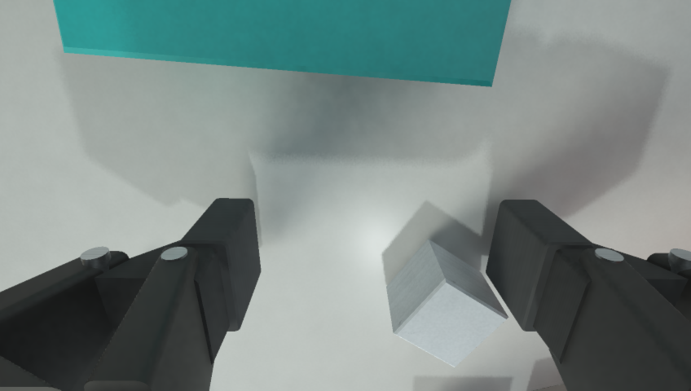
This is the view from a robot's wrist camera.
Tell me the distance between the camera and the block located at (442, 305). No need to be exact.
9 cm
distance from camera to the surface at (209, 50)? No need to be exact.
6 cm
how far away is the surface at (198, 168) from the camera in this shot
No need to be exact.
10 cm
The surface at (356, 243) — depth? No need to be exact.
11 cm
Distance of the surface at (517, 63) from the lens? No need to be exact.
9 cm
Where along the depth axis is the surface at (155, 214), counting from the camera? No need to be exact.
10 cm
The surface at (486, 257): more than 20 cm from the lens or not? Write 1 for yes and 0 for no.
0
Please report the distance between the lens and the surface at (522, 128). No need to be exact.
9 cm
